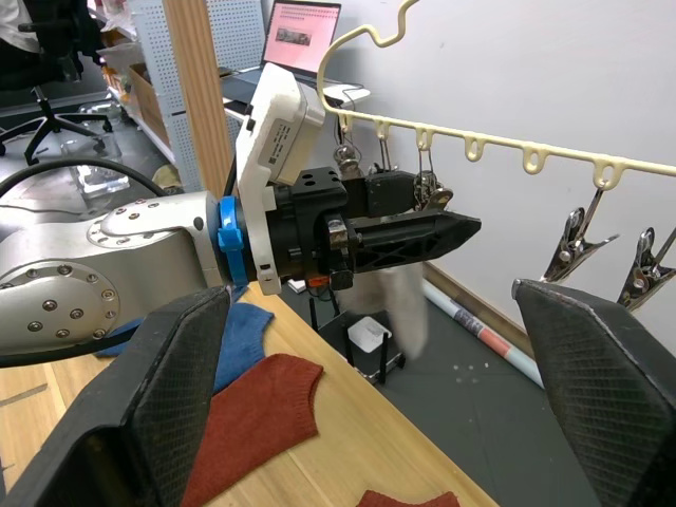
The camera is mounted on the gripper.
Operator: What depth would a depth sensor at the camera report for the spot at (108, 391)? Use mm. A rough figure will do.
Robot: 62 millimetres
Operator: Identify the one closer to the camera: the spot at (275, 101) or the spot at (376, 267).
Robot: The spot at (275, 101)
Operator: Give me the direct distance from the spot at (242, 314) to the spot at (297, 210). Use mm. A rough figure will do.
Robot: 280 millimetres
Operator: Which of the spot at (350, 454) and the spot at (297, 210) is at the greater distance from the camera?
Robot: The spot at (350, 454)
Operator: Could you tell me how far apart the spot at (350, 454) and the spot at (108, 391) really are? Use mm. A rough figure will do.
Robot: 316 millimetres
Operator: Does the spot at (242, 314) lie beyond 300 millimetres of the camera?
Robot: Yes
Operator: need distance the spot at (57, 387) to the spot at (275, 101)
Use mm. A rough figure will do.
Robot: 383 millimetres
